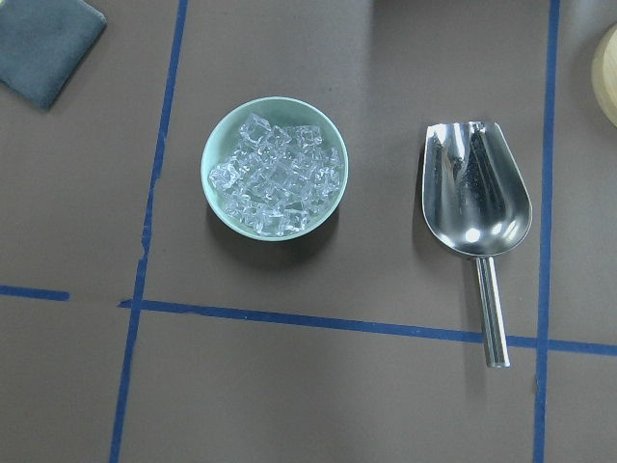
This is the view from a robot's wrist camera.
The point at column 266, row 433 is at a depth of 0.430 m.
The point at column 252, row 234 lies at roughly 0.402 m from the camera.
Measured from the camera, the point at column 420, row 370 is 0.430 m away.
The point at column 186, row 32 is more remote from the camera than the point at column 563, row 374 by 0.068 m.
Measured from the camera, the point at column 548, row 394 is 0.422 m away.
The point at column 252, row 218 has a depth from the camera of 0.417 m.
